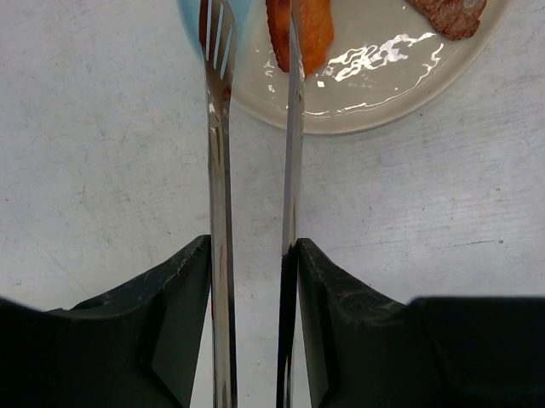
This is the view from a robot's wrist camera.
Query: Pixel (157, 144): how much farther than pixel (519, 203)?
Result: 0.064 m.
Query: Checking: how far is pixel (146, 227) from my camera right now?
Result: 0.297 m.
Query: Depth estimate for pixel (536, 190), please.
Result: 0.206 m.
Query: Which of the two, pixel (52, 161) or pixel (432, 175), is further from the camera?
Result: Pixel (52, 161).
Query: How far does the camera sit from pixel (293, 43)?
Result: 0.195 m.
